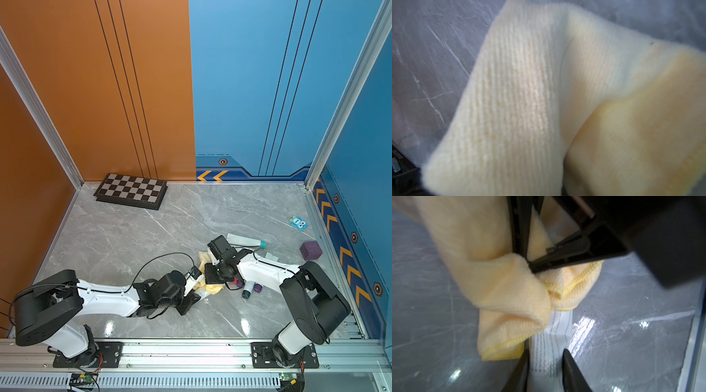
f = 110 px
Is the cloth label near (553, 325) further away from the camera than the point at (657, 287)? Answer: Nope.
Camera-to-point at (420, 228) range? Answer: Estimated at 10.4cm.
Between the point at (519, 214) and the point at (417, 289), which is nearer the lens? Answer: Pretty sure it's the point at (519, 214).
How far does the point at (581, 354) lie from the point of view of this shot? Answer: Its depth is about 11.0cm.
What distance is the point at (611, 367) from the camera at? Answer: It's about 11.4cm away.
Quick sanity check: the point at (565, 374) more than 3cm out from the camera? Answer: Yep.
